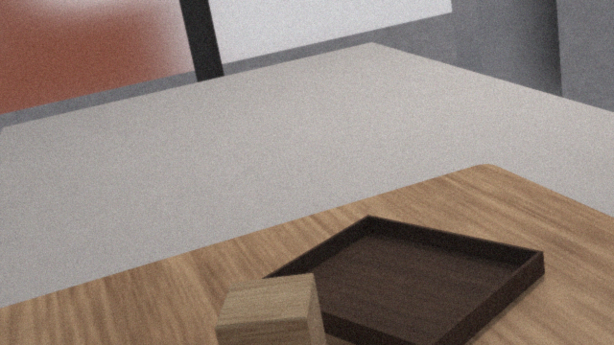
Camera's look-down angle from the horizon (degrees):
19
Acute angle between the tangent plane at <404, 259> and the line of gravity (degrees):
90
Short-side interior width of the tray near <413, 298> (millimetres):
112
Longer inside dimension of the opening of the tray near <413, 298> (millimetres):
134
